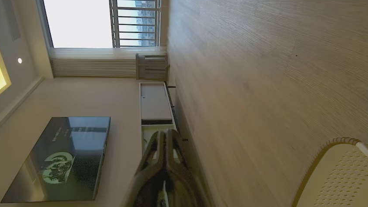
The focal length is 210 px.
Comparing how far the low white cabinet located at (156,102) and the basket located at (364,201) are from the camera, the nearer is the basket.
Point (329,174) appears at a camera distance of 0.5 m.
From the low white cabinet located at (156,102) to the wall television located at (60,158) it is 1.1 m.
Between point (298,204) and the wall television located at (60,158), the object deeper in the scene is the wall television located at (60,158).
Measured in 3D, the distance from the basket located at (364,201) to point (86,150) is 2.1 m.
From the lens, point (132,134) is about 2.5 m away.
